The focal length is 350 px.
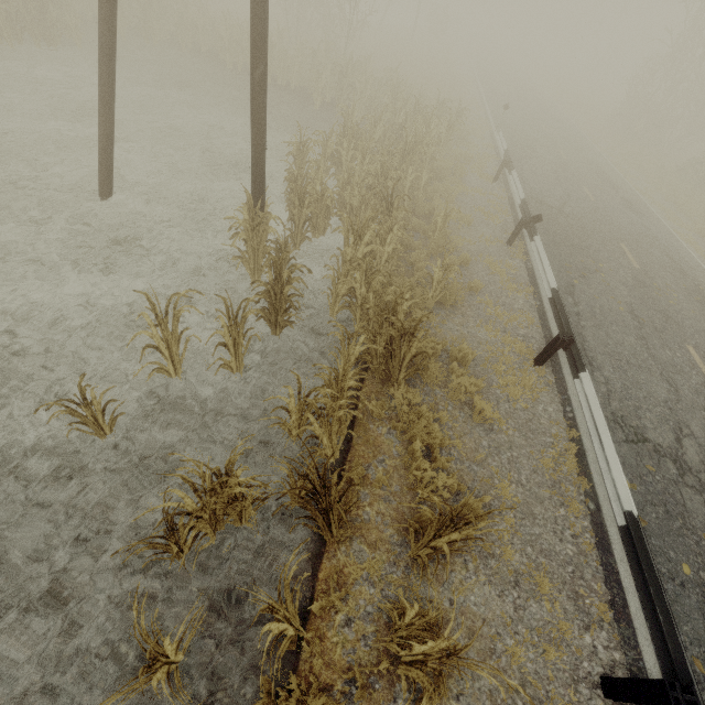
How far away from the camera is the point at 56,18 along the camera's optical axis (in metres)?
14.3

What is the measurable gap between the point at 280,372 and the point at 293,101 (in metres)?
15.2

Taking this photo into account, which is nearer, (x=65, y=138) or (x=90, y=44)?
(x=65, y=138)

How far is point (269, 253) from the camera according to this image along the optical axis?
5.38 meters

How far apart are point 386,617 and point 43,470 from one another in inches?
180

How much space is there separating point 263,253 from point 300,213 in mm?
1650

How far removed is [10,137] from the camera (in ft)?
30.2

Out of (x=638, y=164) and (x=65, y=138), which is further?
(x=638, y=164)

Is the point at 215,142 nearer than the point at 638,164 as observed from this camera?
Yes

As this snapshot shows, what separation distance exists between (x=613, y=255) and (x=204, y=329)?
12489 mm

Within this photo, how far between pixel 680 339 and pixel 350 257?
8579 mm

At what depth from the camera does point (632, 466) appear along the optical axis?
19.5ft

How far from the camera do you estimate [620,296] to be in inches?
380

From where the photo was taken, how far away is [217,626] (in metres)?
3.84

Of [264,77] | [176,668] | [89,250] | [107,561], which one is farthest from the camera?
[89,250]

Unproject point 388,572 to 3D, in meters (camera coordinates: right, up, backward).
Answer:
(0.41, -2.55, -4.09)

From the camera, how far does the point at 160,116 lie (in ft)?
39.2

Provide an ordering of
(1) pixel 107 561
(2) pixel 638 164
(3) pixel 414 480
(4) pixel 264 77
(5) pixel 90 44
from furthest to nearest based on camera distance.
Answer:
1. (2) pixel 638 164
2. (5) pixel 90 44
3. (4) pixel 264 77
4. (3) pixel 414 480
5. (1) pixel 107 561

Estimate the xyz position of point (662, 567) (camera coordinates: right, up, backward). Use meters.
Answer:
(4.30, -2.98, -4.88)

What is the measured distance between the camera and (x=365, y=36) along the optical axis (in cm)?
2948

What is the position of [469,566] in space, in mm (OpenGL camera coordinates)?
(1504, -2747, -4520)

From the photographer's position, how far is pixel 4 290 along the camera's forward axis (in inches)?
241

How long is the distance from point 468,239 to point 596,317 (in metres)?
3.91
